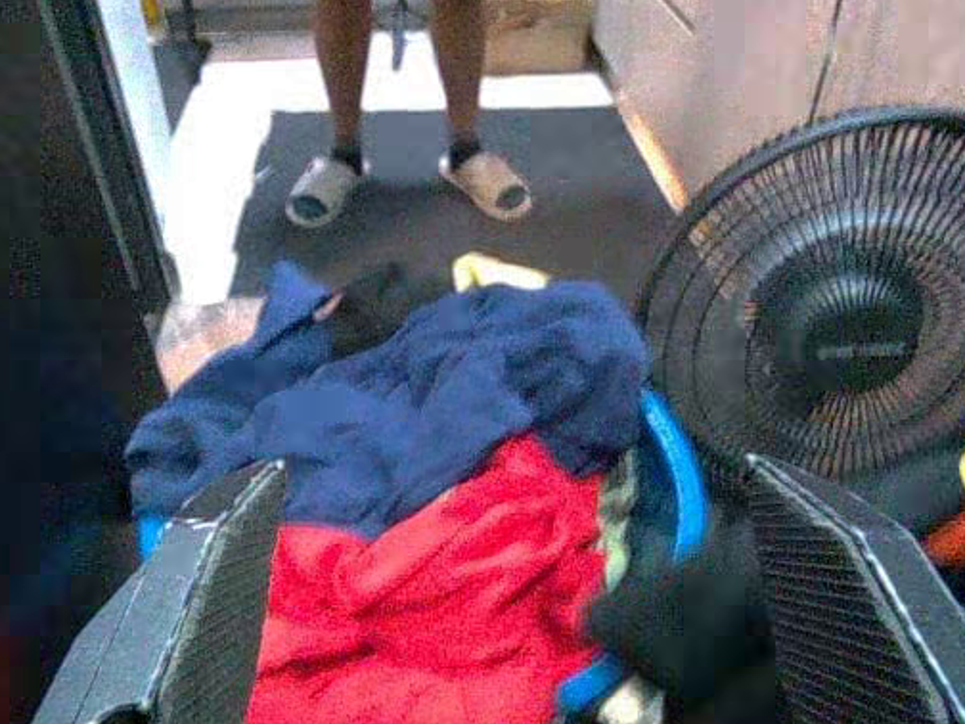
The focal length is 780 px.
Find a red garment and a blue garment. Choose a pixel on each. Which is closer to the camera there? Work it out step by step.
Red garment: pixel (422, 644), depth: about 34.2 cm
Blue garment: pixel (383, 428), depth: about 41.5 cm
Compare the depths: 34.2 < 41.5
Answer: red garment
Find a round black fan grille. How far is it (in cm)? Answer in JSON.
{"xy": [831, 303], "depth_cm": 53.8}
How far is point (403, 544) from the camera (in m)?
0.35
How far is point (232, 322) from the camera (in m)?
1.29
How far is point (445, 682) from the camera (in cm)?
33.0
